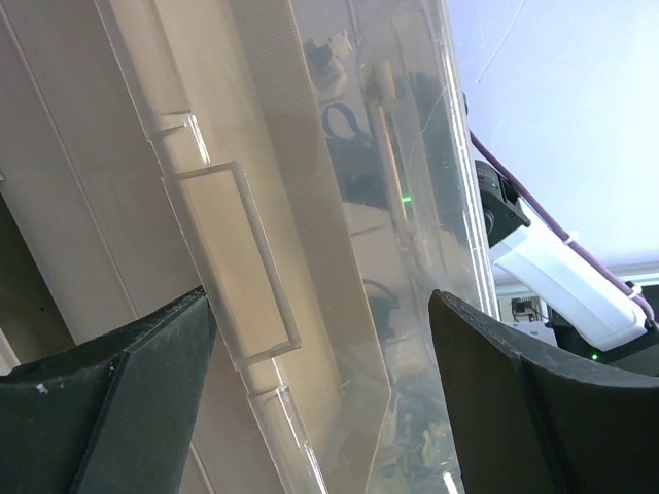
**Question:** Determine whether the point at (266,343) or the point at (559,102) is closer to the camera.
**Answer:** The point at (266,343).

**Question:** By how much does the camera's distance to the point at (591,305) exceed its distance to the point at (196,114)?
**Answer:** 26 centimetres.

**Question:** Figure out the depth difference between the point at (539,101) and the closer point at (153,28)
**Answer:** 47 centimetres.

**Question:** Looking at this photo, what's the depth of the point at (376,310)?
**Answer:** 19 centimetres.

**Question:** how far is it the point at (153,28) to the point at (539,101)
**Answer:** 61 centimetres.

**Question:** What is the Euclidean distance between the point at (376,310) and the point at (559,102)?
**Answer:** 56 centimetres.

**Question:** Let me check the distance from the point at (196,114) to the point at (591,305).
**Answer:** 41 centimetres.

